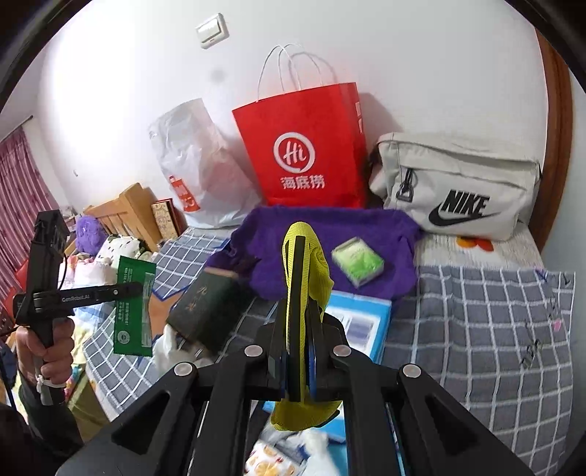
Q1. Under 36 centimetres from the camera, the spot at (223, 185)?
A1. no

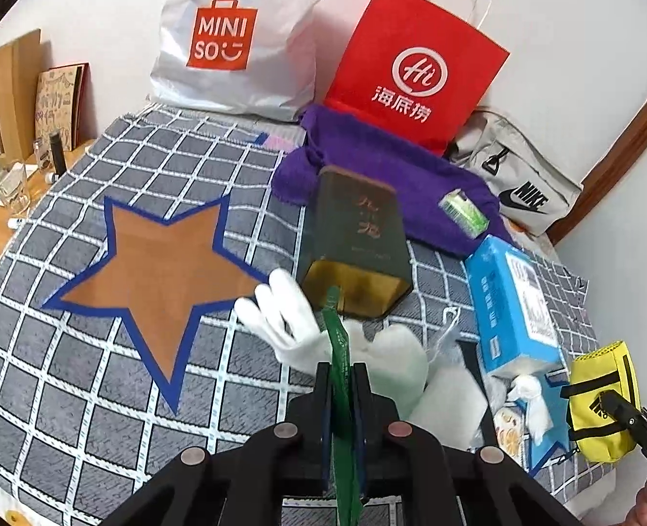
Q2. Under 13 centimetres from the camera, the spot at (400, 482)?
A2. yes

